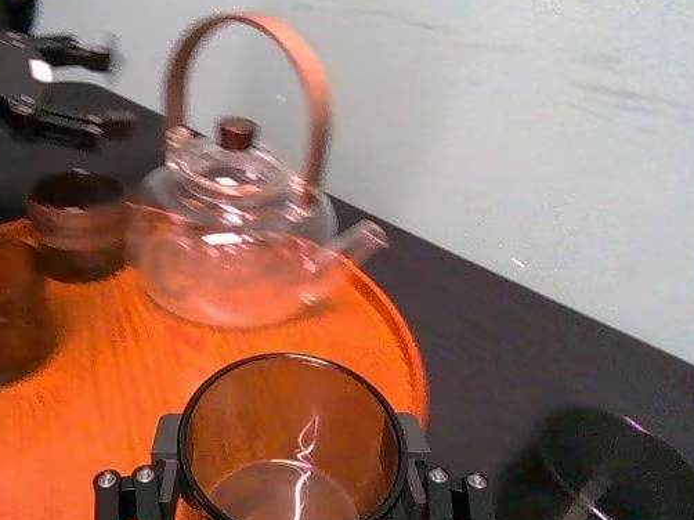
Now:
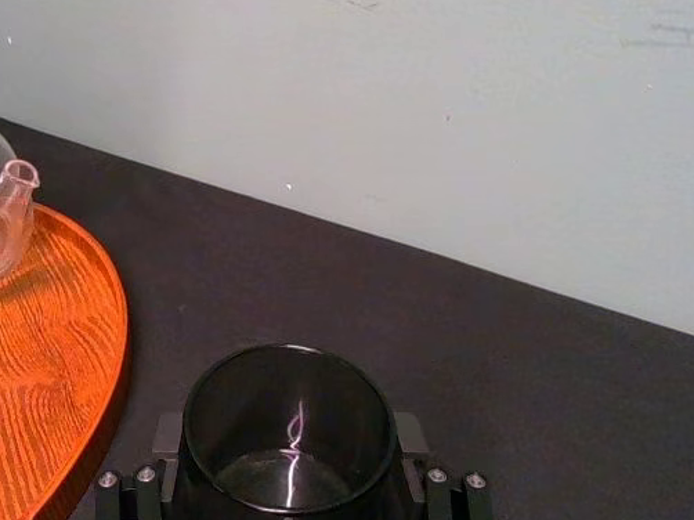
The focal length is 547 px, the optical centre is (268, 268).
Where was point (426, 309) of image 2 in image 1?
[660, 397]
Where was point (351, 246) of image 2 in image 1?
[581, 327]
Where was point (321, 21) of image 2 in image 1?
[592, 134]
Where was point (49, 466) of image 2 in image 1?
hidden
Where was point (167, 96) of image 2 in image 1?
[422, 169]
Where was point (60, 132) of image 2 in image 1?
hidden
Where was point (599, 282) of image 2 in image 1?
out of view
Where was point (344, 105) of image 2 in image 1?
[597, 206]
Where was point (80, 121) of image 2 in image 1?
[330, 175]
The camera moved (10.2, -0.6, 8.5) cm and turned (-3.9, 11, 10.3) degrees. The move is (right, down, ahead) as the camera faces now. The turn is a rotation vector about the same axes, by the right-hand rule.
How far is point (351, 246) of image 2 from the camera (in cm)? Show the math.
In image 1: (581, 327)
Lens distortion: small
Corrected for the turn = (581, 327) rotated by (3.9, -11, -10.3) degrees = (456, 243)
Shift in x = 456 - 351 = 105 px
Pixels from centre = 456 - 268 = 188 px
Depth = (focal length * move right - pixels from centre * move ahead) / shift = (547 * 10.2 - 188 * 8.5) / 105 = (5579.4 - 1598) / 105 = 3981.4 / 105 = 37.9 cm
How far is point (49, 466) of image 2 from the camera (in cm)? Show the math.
In image 1: hidden, so can't triangulate
Depth ~ 21.4 cm
